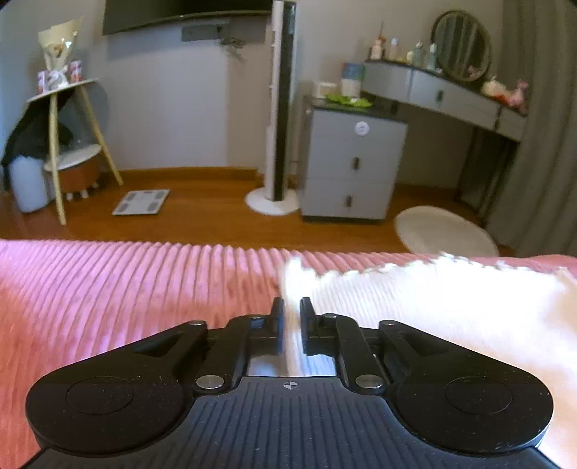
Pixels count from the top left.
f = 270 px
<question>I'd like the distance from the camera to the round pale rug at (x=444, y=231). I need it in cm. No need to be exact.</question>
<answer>127 centimetres</answer>
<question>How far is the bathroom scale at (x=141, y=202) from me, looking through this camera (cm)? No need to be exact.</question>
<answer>129 centimetres</answer>
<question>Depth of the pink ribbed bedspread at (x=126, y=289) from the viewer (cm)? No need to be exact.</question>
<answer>21 centimetres</answer>
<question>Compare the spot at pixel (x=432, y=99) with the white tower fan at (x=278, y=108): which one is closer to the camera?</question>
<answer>the spot at pixel (x=432, y=99)</answer>
